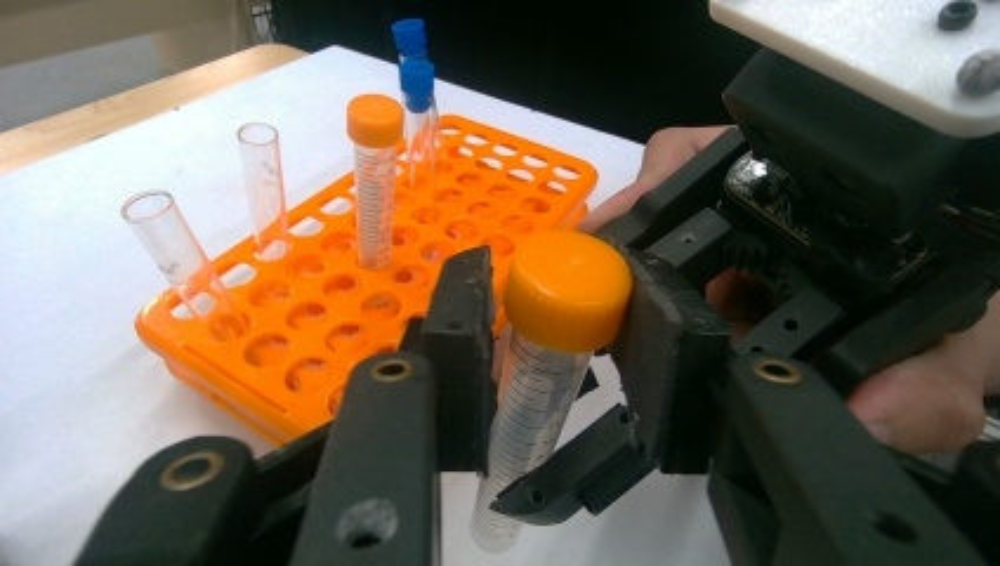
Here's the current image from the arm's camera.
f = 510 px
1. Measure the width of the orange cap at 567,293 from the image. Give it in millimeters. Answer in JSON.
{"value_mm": 21}
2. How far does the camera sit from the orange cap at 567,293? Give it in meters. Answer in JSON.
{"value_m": 0.087}
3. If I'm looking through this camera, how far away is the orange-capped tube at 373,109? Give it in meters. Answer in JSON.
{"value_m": 0.189}
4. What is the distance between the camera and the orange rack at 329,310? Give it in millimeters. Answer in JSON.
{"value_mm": 225}
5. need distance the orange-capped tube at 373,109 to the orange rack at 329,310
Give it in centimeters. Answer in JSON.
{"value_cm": 8.9}
